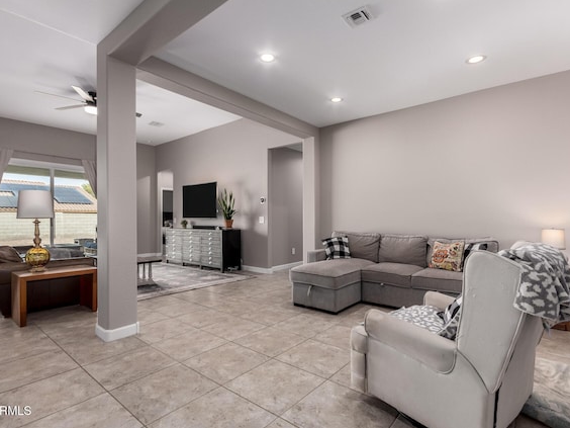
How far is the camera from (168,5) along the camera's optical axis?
2.15m

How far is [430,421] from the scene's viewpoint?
62.0 inches

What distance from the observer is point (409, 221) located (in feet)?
15.4

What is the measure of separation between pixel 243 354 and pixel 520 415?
1874 mm

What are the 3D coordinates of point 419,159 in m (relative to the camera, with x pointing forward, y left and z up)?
(4.61, -1.97, 0.80)

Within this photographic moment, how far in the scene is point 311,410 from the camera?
185 centimetres

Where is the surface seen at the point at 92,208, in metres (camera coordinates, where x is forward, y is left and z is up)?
(7.56, 4.65, 0.12)

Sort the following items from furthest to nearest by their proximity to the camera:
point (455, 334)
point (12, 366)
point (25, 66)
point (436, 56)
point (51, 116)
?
point (51, 116) → point (25, 66) → point (436, 56) → point (12, 366) → point (455, 334)

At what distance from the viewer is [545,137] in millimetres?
3660

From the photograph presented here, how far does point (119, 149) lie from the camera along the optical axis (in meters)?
2.90

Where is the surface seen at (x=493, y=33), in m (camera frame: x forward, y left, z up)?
(2.84, -1.88, 1.62)

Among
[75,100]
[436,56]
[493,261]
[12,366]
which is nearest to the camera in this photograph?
[493,261]

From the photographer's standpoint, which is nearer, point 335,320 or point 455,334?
point 455,334

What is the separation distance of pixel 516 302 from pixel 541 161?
3.35m

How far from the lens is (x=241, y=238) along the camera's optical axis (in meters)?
6.72

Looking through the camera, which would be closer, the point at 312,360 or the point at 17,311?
the point at 312,360

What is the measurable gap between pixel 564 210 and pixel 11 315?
20.7ft

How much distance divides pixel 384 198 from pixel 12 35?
5013 millimetres

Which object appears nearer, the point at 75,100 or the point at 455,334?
the point at 455,334

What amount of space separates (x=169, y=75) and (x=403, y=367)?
3.41m

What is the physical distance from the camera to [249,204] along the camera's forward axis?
21.6 ft

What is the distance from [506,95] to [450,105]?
2.11 ft

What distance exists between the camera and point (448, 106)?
171 inches
